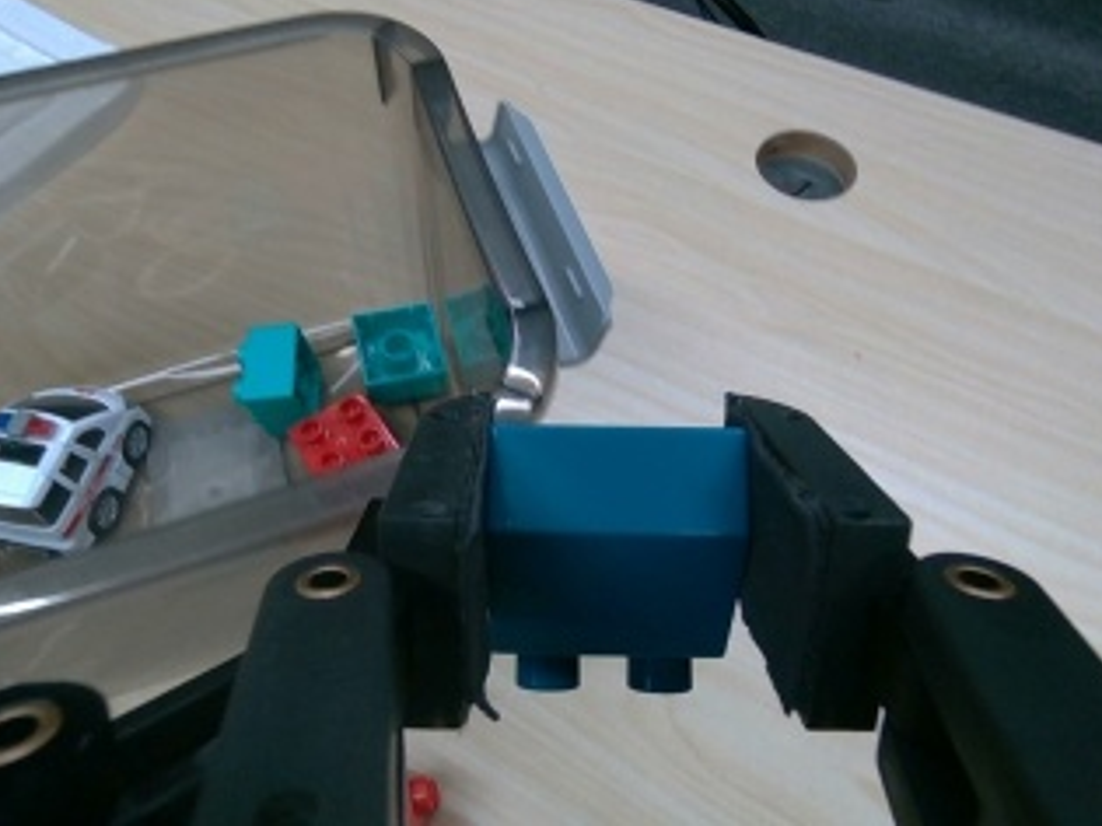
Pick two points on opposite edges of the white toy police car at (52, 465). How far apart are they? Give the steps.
Actual span ≈ 5.9 cm
Opposite edges: (21, 545), (83, 389)
Span in the image = sqrt((83 - 21)^2 + (545 - 389)^2) = 168 px
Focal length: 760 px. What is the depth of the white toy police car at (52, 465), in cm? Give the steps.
Distance = focal length * actual span / span in the image = 760 * 5.9 / 168 = 26.7 cm
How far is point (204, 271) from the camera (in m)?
0.292
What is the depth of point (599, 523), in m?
0.090
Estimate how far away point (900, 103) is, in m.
0.403
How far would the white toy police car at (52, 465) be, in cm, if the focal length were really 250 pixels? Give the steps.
Distance = focal length * actual span / span in the image = 250 * 5.9 / 168 = 8.8 cm
